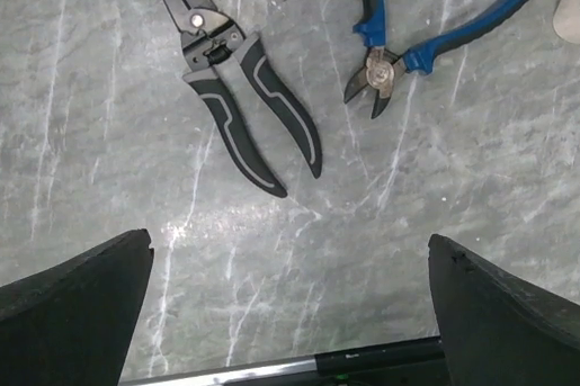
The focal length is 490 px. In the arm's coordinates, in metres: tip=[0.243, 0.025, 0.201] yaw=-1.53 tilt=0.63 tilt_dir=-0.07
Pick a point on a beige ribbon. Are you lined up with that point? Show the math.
Beige ribbon: pixel (569, 15)
Going straight down, the gripper lands at: (277, 141)
Offset right in the image ≈ 0.196 m
Offset up in the image ≈ 0.086 m
Image right, in the arm's axes = (cos(yaw), sin(yaw)) = (cos(-1.53), sin(-1.53)) = (0.041, -0.999)
Image up, in the arm's axes = (-sin(yaw), cos(yaw)) = (0.999, 0.041)
Move = offset right · image right + offset up · image up = 0.196 · (0.041, -0.999) + 0.086 · (0.999, 0.041) = (0.094, -0.192) m
Target = tip + move = (0.243, 0.025) + (0.094, -0.192) = (0.337, -0.167) m
Length of the move = √(0.094² + (-0.192)²) = 0.214 m
Lined up (within 0.02 m)? 0.214 ≥ 0.02, so no
